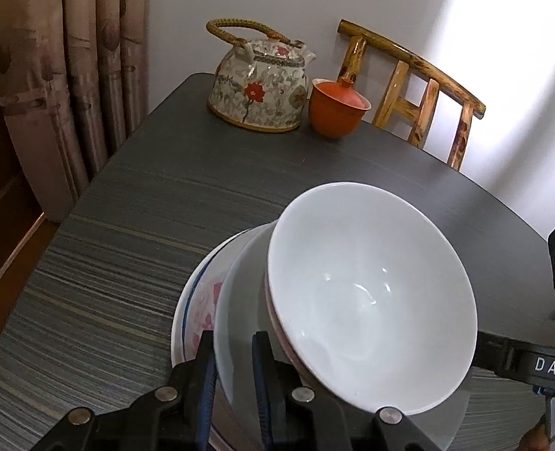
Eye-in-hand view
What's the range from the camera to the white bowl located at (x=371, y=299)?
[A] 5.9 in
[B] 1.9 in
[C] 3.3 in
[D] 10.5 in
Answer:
A
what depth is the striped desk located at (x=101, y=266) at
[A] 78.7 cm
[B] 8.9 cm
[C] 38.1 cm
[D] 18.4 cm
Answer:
D
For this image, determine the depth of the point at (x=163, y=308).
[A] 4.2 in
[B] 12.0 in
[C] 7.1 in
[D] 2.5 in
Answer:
C
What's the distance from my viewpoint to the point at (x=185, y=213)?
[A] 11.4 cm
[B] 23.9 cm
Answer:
B
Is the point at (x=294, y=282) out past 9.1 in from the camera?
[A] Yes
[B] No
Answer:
B
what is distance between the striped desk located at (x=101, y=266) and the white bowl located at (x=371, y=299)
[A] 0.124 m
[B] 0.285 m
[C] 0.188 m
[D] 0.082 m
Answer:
C
